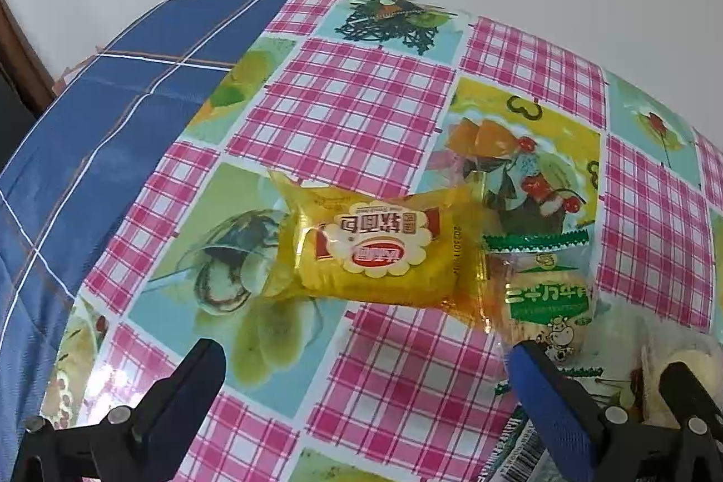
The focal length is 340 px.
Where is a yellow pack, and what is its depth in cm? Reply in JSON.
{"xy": [349, 246], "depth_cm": 13.5}
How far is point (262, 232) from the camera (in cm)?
18.6
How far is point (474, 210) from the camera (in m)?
0.147
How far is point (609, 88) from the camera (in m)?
0.216
